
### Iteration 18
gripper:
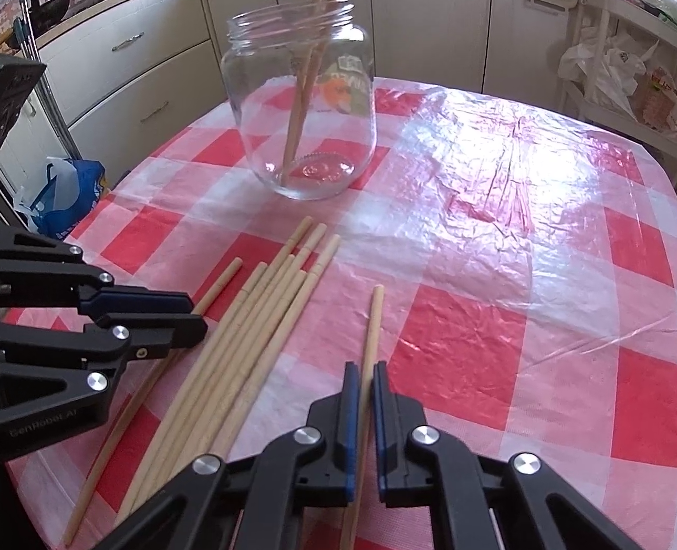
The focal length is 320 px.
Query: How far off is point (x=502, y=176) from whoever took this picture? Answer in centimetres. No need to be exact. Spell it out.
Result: twenty centimetres
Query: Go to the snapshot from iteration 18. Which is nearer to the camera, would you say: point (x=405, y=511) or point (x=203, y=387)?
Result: point (x=405, y=511)

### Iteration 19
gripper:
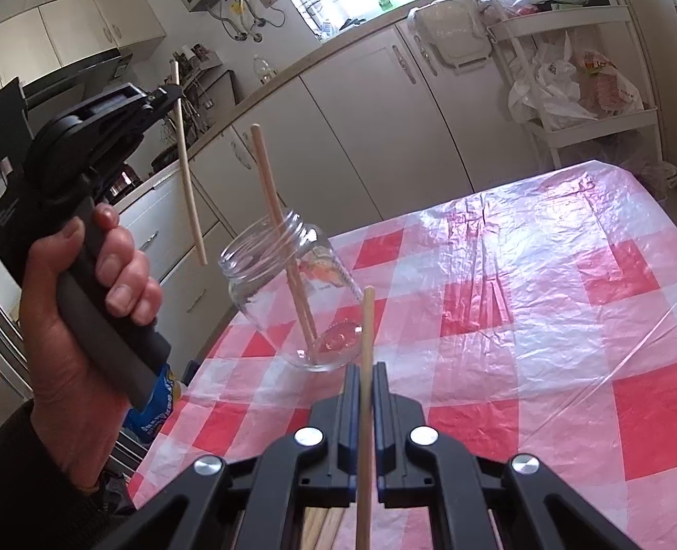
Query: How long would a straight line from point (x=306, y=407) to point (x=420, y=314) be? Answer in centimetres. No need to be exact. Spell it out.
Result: twelve centimetres
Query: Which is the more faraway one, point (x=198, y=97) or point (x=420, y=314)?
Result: point (x=198, y=97)

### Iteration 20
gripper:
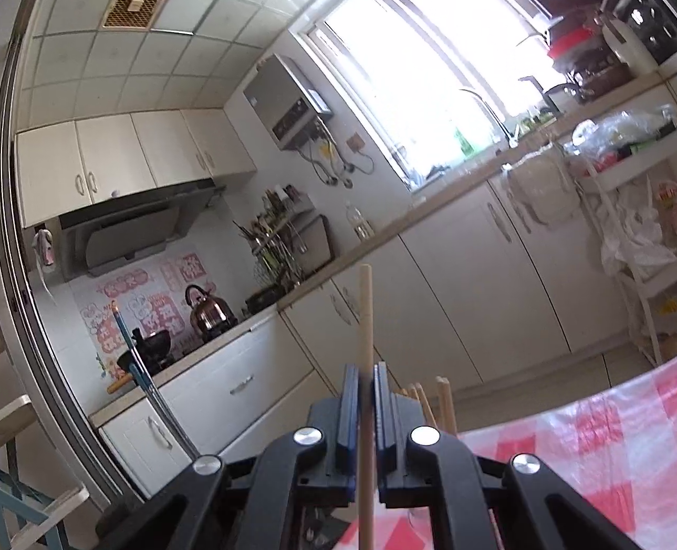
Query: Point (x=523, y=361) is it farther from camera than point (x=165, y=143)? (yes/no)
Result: no

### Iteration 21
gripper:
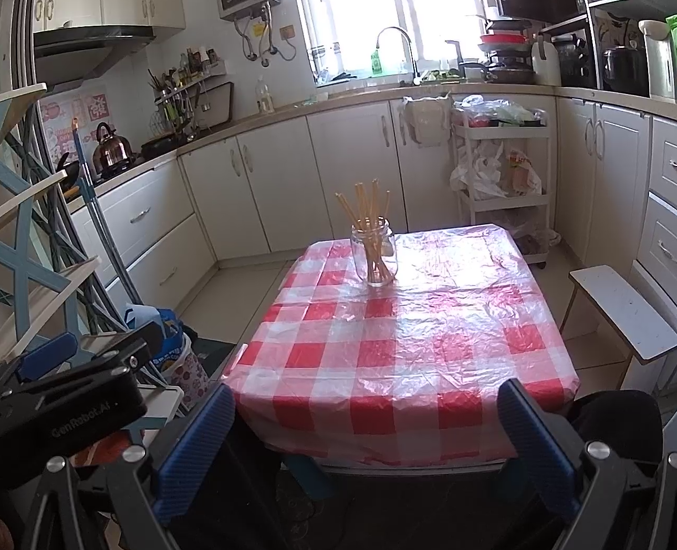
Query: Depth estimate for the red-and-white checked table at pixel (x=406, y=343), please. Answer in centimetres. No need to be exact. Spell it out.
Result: forty-seven centimetres
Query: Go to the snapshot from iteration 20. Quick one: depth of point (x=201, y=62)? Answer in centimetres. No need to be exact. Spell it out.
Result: one hundred fifty-six centimetres
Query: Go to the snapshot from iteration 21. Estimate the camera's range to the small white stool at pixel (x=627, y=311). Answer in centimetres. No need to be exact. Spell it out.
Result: fifty-seven centimetres
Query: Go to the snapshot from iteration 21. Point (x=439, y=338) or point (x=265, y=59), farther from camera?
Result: point (x=265, y=59)
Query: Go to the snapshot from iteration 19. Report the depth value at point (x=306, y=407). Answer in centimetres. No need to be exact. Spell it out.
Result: twenty-three centimetres
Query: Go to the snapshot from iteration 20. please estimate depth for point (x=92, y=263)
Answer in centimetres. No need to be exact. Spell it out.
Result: one hundred thirty-eight centimetres
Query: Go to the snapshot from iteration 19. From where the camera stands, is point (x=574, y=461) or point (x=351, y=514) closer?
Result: point (x=574, y=461)
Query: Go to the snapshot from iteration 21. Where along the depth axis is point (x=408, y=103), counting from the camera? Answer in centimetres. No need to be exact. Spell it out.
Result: one hundred ten centimetres
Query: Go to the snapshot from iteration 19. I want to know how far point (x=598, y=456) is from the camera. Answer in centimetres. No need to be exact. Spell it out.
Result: ten centimetres
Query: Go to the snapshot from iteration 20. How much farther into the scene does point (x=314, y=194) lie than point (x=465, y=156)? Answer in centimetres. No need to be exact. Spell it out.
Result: fifty centimetres
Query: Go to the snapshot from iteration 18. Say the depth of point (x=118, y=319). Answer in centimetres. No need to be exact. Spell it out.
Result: eleven centimetres
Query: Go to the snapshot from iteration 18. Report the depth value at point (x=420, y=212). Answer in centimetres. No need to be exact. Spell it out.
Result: eighteen centimetres
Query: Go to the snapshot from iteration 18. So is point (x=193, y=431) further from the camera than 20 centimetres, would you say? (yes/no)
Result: no
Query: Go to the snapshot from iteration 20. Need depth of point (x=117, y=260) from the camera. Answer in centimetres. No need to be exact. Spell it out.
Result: one hundred fifty-seven centimetres
